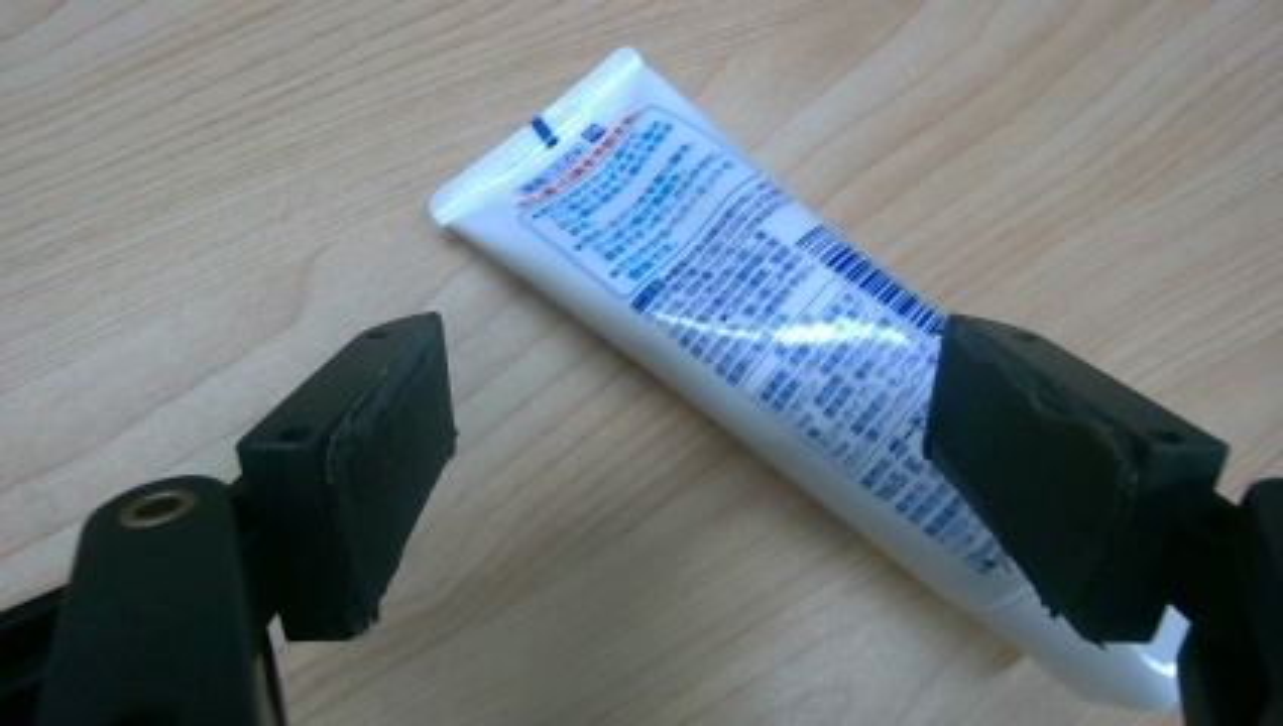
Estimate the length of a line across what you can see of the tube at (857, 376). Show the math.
True size ≈ 4.0 cm
Edges: (786, 474), (915, 298)
Apparent size = √((915 − 786)² + (474 − 298)²) = 218 px
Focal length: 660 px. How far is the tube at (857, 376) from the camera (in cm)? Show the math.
Distance from the camera = focal length × true size ÷ apparent size = 660 × 4.0 ÷ 218 = 12.1 cm
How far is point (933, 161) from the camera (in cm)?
16.3
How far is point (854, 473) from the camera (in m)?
0.11
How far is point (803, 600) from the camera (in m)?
0.13
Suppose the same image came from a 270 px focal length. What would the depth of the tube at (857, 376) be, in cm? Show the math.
Distance from the camera = focal length × true size ÷ apparent size = 270 × 4.0 ÷ 218 = 5.0 cm
